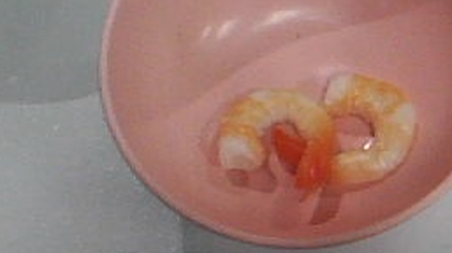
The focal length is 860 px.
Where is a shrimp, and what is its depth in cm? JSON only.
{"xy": [359, 95], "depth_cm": 32.7}
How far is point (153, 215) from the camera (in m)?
0.330
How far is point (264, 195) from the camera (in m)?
0.316
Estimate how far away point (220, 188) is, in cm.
30.9
